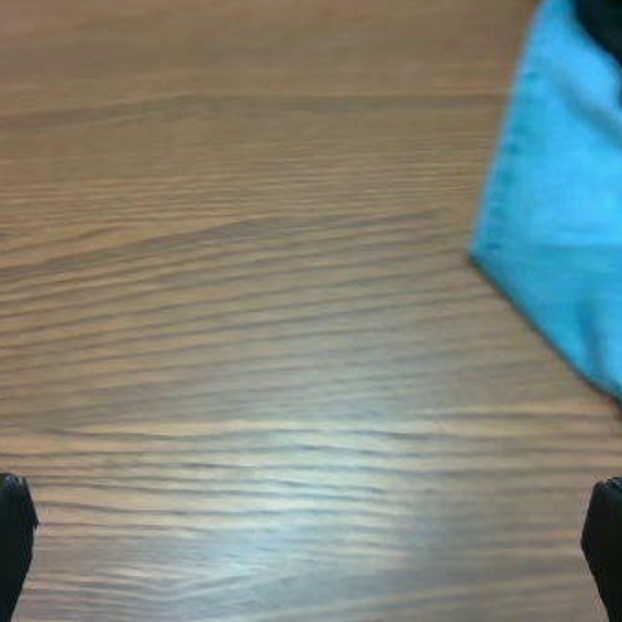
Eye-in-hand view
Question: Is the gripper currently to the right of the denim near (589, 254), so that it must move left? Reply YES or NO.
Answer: NO

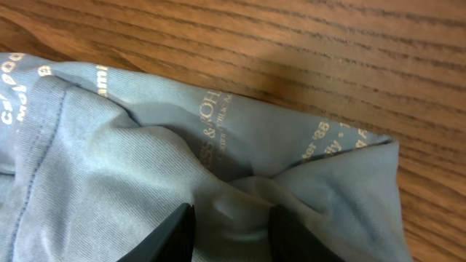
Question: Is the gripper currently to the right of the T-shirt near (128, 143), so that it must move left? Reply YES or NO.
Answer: YES

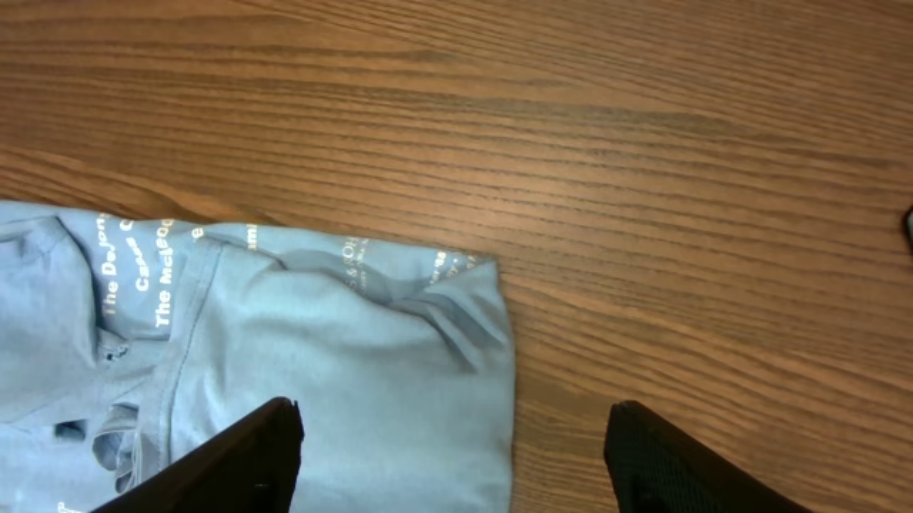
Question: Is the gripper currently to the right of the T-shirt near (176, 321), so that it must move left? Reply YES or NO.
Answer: YES

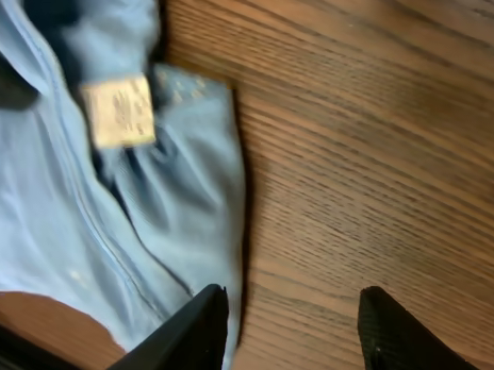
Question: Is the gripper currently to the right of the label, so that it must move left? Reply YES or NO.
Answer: YES

